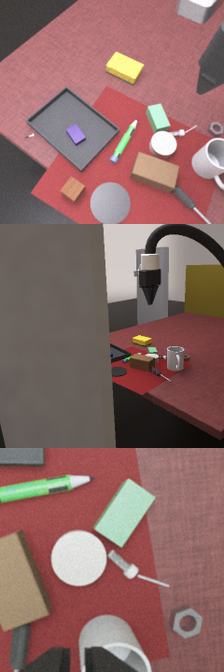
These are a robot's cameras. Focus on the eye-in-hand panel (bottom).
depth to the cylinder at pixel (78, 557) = 34.2 cm.
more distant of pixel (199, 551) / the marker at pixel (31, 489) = Pixel (199, 551).
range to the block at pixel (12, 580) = 31.6 cm.
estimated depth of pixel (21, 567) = 31.5 cm.
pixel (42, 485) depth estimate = 33.5 cm.
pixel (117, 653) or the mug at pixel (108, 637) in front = The mug at pixel (108, 637).
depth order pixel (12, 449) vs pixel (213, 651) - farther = Pixel (213, 651).
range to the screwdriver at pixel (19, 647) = 35.6 cm.
